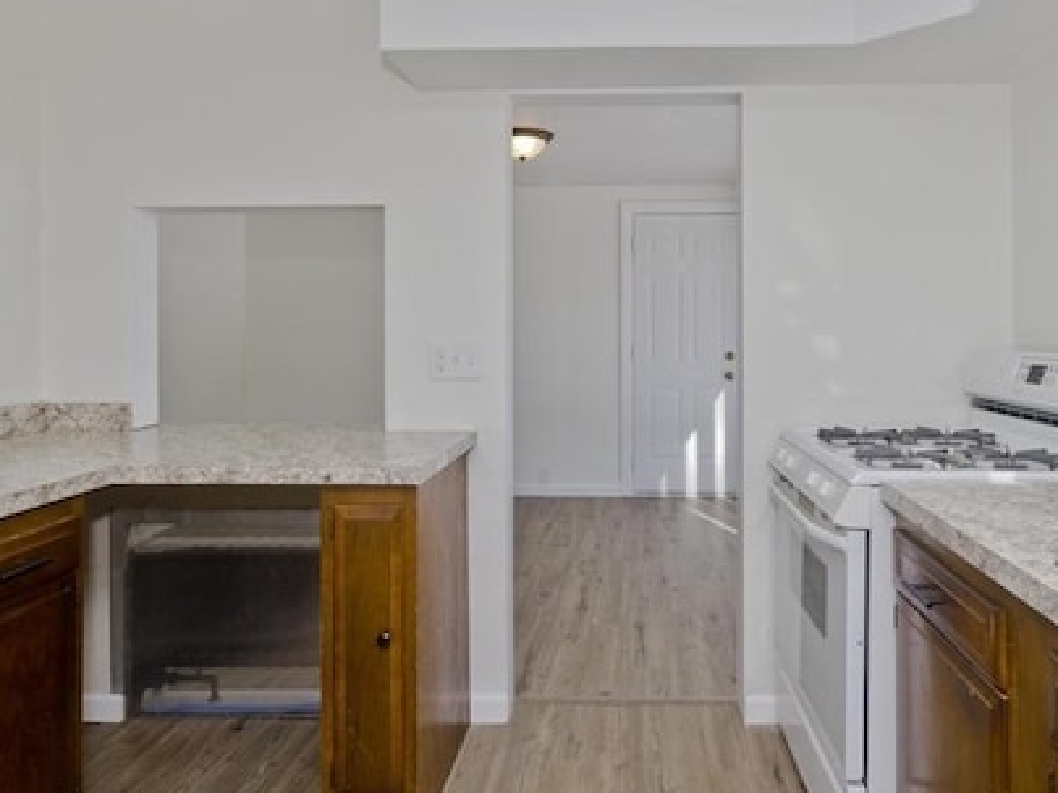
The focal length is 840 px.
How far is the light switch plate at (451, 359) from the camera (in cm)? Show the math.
Edges: (426, 361), (482, 361)
Actual span ≈ 17.8 cm
Span in pixels = 482 − 426 = 56 px
Distance = focal length × actual span / span in pixels = 840 × 17.8 / 56 = 267.0 cm
